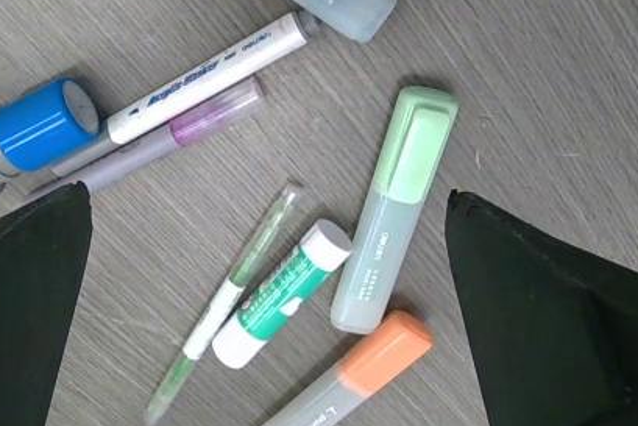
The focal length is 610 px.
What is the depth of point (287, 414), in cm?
30.1
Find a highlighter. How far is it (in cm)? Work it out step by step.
Pixel: (425, 113)
Edge pixels: (366, 202), (416, 219)
Apparent span = sqrt((416 - 366)^2 + (219 - 202)^2) = 53 px
Physical span ≈ 2.2 cm
Distance from the camera = focal length * physical span / apparent span = 610 * 2.2 / 53 = 25.3 cm
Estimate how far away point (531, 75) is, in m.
0.24
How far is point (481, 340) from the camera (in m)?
0.12
